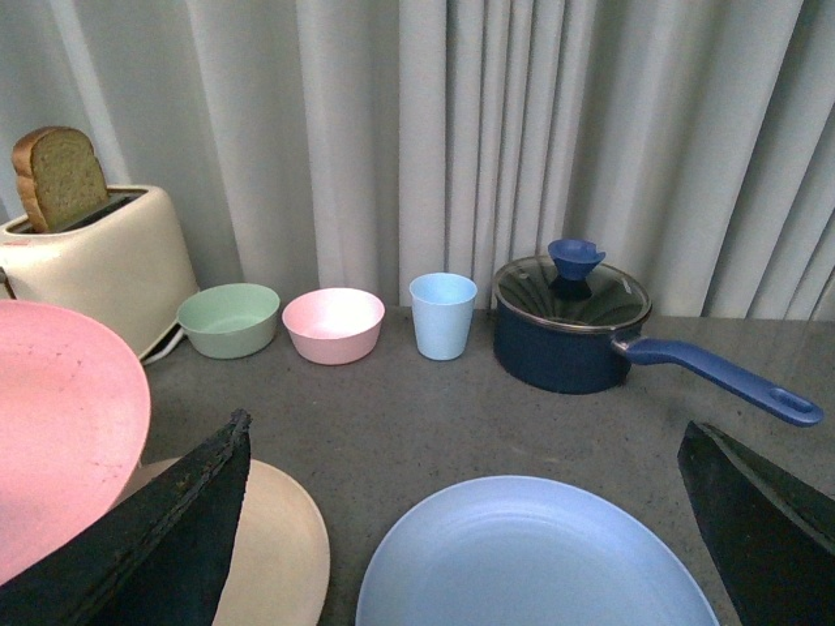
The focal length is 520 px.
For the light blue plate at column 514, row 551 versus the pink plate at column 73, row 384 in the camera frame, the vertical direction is down.
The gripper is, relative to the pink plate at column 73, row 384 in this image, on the right.
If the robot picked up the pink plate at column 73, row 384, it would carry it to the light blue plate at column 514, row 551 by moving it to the right in the frame.
